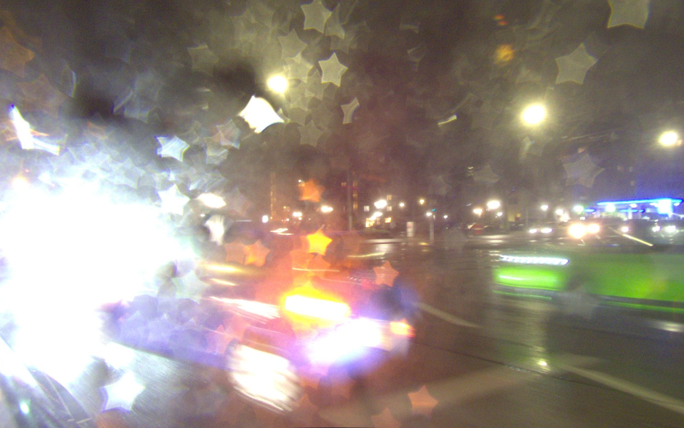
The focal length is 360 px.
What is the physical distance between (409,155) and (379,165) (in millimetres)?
6665

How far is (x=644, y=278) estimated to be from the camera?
4224 mm

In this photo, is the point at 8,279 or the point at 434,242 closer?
the point at 8,279

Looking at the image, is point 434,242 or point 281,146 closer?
point 281,146

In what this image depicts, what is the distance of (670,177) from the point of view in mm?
75124

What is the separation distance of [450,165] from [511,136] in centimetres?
1787

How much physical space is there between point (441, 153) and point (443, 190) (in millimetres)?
8122

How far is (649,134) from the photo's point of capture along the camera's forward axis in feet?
129

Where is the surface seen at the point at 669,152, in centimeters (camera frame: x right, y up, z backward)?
(7031, 1237, -7500)

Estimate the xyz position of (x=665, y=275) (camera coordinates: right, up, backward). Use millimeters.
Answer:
(3879, -717, -4193)

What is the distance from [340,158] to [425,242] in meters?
37.2

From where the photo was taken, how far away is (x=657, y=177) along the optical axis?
74.6m

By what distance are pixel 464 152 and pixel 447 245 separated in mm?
39338

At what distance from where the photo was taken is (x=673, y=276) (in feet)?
13.5

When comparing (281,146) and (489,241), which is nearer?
(489,241)

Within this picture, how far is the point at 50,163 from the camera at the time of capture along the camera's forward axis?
116ft

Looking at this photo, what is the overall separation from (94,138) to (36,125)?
15.6 ft

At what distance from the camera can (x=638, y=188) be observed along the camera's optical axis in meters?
71.4

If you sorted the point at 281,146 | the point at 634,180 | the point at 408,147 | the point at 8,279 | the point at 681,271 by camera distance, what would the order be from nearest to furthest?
1. the point at 681,271
2. the point at 8,279
3. the point at 281,146
4. the point at 408,147
5. the point at 634,180

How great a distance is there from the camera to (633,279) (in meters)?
4.32

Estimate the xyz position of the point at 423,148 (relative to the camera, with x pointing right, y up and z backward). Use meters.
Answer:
(16.71, 12.11, -68.77)

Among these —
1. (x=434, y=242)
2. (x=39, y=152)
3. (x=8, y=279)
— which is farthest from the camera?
(x=39, y=152)

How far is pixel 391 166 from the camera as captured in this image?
67226 mm
